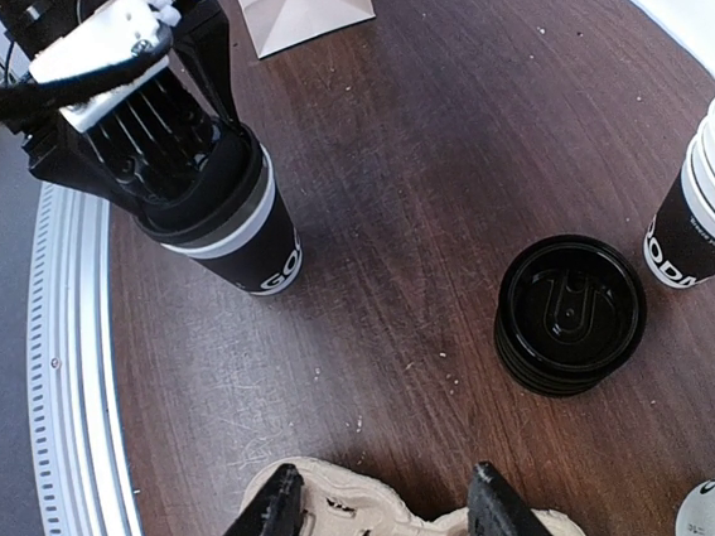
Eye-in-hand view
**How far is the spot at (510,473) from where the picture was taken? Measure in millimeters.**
251mm

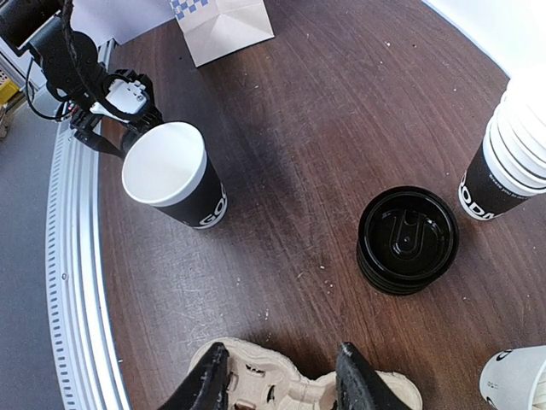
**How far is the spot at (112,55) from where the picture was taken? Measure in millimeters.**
562mm

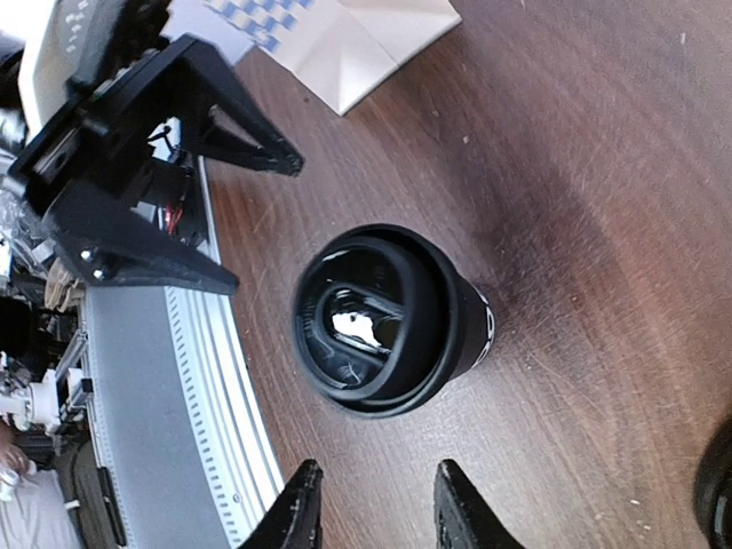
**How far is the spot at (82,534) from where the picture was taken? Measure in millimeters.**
607mm

